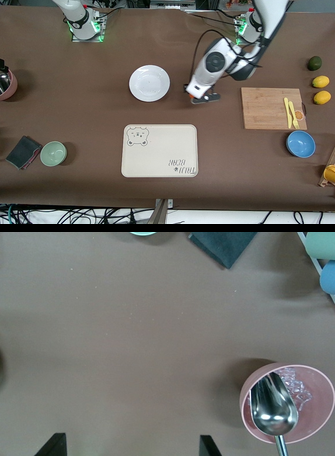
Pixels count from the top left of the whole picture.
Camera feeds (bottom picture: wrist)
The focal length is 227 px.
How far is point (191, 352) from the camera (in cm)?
56.1
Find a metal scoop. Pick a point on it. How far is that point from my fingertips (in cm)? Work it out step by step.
Where the fingertips would meet: pixel (134, 440), depth ≈ 16.4 cm
Metal scoop: pixel (274, 412), depth ≈ 51.4 cm
Ahead = object depth - fingertip depth = 51.4 - 16.4 = 35.0 cm
Right of the fingertips ≈ 29.7 cm
Down from the fingertips ≈ 6.7 cm
Total distance = √(ahead² + right² + down²) = √(35.0² + 29.7² + 6.7²) = 46.4 cm
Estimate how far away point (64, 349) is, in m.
0.57
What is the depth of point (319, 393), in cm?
51.4
